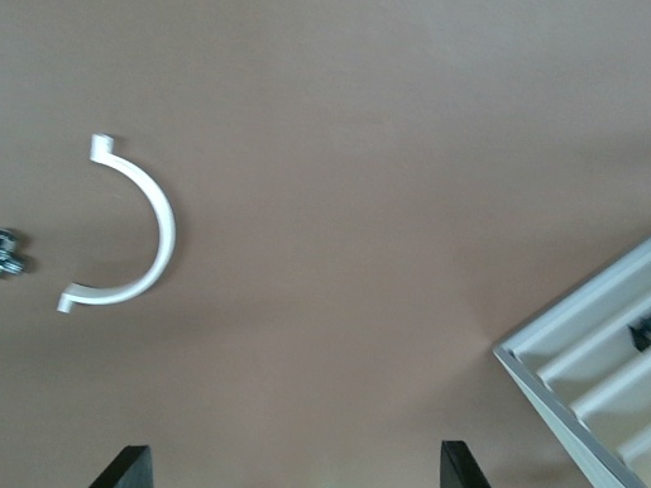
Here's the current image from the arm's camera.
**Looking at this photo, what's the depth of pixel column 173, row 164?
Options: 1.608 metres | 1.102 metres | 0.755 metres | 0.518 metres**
0.518 metres

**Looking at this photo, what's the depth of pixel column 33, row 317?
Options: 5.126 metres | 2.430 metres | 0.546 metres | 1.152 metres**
0.546 metres

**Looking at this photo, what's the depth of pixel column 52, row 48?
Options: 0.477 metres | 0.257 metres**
0.477 metres

